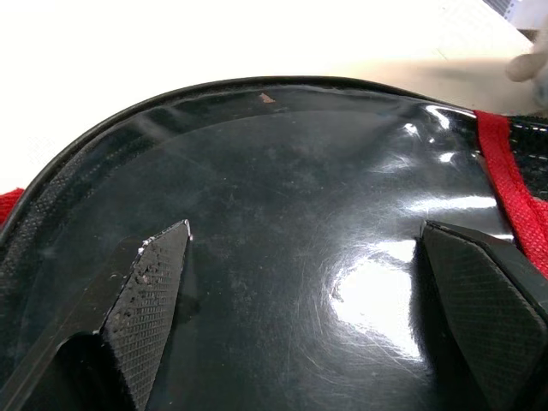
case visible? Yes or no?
Yes.
